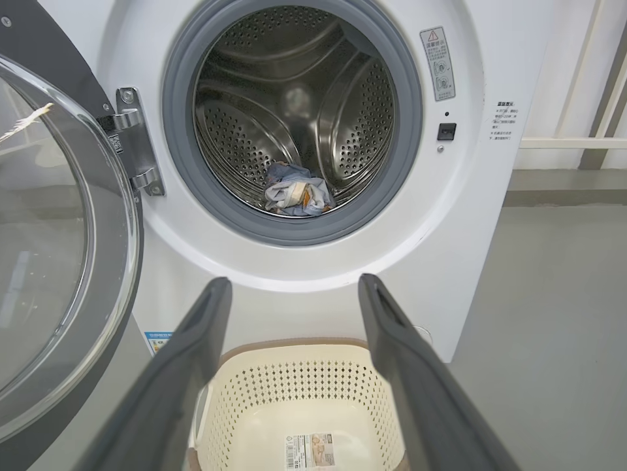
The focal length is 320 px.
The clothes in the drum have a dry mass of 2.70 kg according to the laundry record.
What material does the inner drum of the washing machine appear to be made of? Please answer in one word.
Metal
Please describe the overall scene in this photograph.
A white front-loading appliance stands on a grey floor, with a small bundle of fabric inside it. A cream container with many small holes sits in front of it, and two dark gripper fingers extend into view from the bottom.
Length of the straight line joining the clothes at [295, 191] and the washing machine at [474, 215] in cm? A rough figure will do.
26 centimetres
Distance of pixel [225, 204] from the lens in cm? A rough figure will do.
44 centimetres
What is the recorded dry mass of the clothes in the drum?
The recorded dry mass of the clothes is 2.70 kg.
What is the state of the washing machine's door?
The washing machine's door is open.
